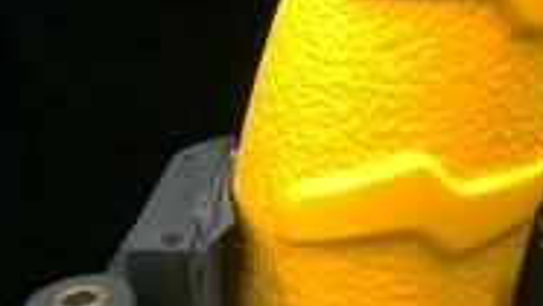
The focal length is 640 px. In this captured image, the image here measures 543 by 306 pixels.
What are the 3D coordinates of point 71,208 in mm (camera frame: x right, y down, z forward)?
(-375, 105, 1224)

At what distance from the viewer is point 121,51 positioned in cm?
119.1

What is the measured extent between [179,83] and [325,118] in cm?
121.3

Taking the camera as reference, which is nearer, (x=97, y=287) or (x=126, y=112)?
(x=97, y=287)

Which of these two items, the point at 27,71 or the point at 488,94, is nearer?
the point at 488,94

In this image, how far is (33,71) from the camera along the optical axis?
1.124m

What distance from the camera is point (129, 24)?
3.888ft

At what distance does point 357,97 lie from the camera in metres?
0.071

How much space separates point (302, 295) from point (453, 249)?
0.019 m

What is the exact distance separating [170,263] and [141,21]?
1171mm

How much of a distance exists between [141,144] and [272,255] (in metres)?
1.207

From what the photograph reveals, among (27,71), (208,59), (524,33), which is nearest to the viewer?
(524,33)

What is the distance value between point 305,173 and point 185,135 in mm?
1240

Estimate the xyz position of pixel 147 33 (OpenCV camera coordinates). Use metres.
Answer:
(-0.229, -0.224, 1.206)

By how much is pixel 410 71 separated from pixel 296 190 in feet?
0.063

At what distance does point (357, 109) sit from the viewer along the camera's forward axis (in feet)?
0.233

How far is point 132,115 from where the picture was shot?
4.051ft

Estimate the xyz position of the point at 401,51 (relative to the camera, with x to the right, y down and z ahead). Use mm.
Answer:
(14, -11, 68)

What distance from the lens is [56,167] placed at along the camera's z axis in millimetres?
1191

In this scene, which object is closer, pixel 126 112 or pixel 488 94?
pixel 488 94

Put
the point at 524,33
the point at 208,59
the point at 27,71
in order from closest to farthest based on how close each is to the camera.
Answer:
the point at 524,33 < the point at 27,71 < the point at 208,59

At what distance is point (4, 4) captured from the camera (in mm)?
1072

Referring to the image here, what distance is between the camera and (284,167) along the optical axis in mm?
76
